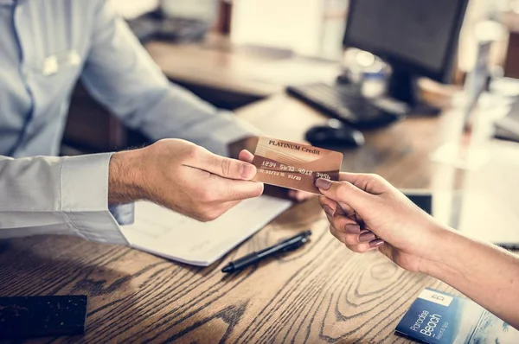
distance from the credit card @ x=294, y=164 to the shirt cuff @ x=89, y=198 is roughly 24.4 cm
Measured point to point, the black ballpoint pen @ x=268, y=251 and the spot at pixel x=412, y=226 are 18.6 cm apart.
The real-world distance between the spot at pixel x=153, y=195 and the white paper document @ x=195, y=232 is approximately 9.9 cm.
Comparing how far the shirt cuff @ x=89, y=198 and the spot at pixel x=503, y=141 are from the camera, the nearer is the shirt cuff @ x=89, y=198.
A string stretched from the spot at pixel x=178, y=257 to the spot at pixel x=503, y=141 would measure 70.2 cm.
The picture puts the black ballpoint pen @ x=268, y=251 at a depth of 104.9 cm.
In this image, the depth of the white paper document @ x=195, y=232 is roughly 109.4 cm.
